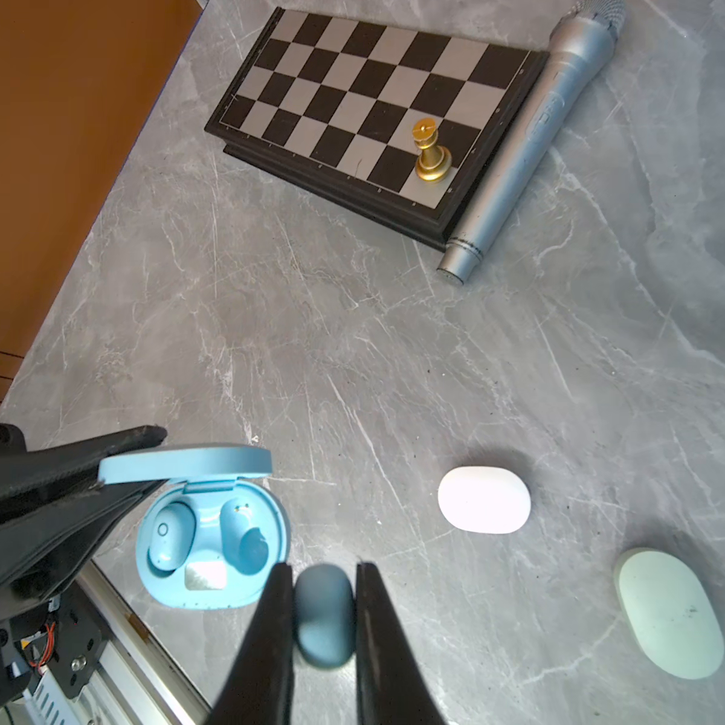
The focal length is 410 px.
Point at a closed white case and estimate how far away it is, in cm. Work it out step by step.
Position in the image: (484, 499)
Edge pixels: (438, 497), (530, 503)
Apparent size = √((530 - 438)² + (503 - 497)²) = 92 px
Physical size ≈ 5.9 cm
Depth = focal length · physical size / apparent size = 410 · 5.9 / 92 = 26.3 cm
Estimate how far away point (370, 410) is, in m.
0.349
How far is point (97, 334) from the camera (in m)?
0.520
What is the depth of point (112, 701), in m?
0.388
